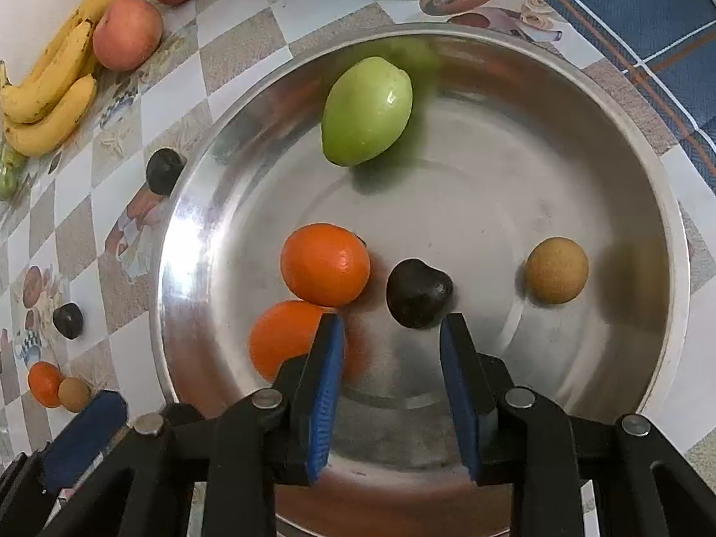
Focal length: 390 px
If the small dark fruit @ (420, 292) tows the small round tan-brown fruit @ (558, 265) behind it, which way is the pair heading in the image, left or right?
Left
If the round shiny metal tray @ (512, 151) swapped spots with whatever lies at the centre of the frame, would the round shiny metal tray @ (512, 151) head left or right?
Left
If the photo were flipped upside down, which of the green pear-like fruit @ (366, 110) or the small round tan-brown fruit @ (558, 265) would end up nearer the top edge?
The small round tan-brown fruit
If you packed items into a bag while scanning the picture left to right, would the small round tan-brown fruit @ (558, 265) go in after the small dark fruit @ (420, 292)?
Yes
